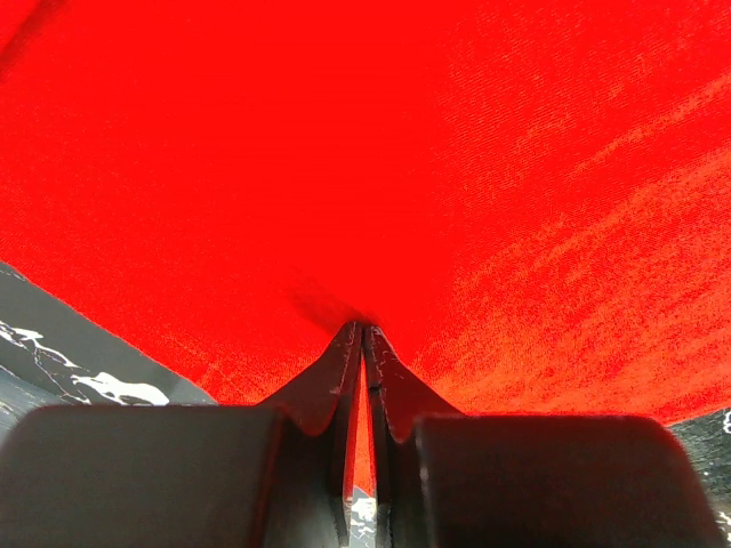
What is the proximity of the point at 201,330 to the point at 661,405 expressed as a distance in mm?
171

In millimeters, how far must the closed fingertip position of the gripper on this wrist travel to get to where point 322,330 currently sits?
14

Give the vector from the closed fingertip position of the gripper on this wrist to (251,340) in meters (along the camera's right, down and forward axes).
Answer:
(-0.039, 0.003, 0.009)

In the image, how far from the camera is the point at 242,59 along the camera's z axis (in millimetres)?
98

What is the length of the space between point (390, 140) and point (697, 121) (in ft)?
0.235

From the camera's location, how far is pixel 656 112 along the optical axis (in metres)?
0.102

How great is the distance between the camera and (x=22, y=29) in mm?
97

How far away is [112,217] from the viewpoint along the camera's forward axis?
0.127 metres

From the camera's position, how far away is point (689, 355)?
0.486 feet

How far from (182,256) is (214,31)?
0.066 metres

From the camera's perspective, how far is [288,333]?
155 mm

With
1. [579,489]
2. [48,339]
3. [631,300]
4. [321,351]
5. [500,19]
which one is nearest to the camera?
[579,489]

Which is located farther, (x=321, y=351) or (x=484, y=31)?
(x=321, y=351)

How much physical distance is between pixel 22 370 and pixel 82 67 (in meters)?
0.144

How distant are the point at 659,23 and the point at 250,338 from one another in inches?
5.58

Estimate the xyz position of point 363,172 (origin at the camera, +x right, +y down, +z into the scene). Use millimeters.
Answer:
(-1, -27, 114)

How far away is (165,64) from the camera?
10.0 centimetres

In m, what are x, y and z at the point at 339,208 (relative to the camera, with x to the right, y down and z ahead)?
(-0.007, -0.019, 0.122)

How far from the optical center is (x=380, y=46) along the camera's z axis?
95mm

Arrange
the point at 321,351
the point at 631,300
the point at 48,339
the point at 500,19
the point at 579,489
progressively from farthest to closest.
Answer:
the point at 48,339 > the point at 631,300 > the point at 321,351 > the point at 500,19 > the point at 579,489

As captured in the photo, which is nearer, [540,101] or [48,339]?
[540,101]

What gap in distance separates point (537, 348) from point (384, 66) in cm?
10.4

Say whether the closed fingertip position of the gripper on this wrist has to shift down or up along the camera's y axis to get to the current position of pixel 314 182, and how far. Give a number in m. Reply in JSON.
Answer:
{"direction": "up", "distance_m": 0.045}

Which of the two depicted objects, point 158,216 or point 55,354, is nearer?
point 158,216

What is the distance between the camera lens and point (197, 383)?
0.175 metres

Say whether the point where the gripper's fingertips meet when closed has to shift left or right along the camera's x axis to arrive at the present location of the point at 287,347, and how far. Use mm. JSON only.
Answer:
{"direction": "left", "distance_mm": 27}

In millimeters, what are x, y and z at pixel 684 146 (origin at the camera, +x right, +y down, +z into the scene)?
(77, -32, 106)
